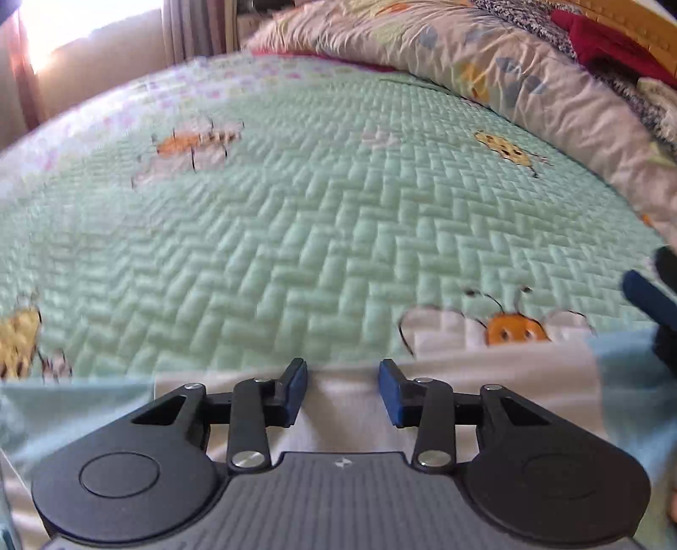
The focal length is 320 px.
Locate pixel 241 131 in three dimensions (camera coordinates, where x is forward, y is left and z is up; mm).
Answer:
(387, 141, 228)

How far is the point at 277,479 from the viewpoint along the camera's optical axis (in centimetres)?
5.5

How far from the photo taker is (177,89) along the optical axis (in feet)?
2.30

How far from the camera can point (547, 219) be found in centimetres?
26.3

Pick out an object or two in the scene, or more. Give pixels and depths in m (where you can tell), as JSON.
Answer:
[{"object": "mint-green quilted bedspread", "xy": [317, 236], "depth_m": 0.229}, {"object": "dark red cloth", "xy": [593, 33]}]

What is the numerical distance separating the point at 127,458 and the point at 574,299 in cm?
27.0

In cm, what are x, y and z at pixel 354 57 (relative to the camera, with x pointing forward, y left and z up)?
(63.6, -3.1, 59.8)

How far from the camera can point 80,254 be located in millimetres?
220

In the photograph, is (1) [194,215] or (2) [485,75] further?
(2) [485,75]

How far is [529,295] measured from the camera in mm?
196

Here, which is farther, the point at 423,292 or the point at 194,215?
the point at 194,215

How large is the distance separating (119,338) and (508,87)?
0.63 m

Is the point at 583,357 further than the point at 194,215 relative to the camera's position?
No

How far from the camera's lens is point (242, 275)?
20.2cm

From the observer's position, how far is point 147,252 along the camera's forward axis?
218mm

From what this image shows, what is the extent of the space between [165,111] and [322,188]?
54.1 centimetres

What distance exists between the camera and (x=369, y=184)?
0.28 m

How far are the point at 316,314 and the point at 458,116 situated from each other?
47.1 cm
